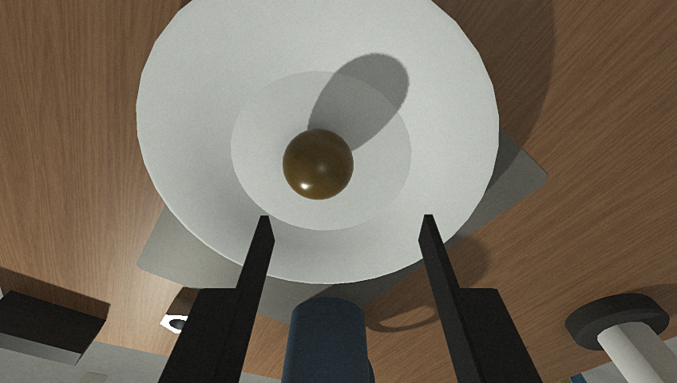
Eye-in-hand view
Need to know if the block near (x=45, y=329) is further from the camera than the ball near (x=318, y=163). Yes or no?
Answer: Yes
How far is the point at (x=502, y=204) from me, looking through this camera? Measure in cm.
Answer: Approximately 21.9 cm
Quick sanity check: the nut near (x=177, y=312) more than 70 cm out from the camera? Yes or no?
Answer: No
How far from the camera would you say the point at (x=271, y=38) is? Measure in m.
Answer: Approximately 0.141 m
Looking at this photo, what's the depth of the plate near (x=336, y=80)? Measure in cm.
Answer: Approximately 16.0 cm
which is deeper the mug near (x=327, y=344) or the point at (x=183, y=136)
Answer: The mug near (x=327, y=344)
